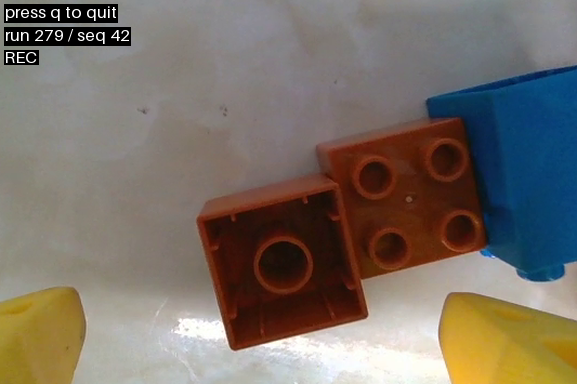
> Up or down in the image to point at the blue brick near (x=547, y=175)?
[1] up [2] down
[1] up
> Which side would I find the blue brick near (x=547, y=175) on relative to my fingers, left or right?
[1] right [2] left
[1] right
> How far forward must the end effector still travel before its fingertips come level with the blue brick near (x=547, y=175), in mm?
5 millimetres
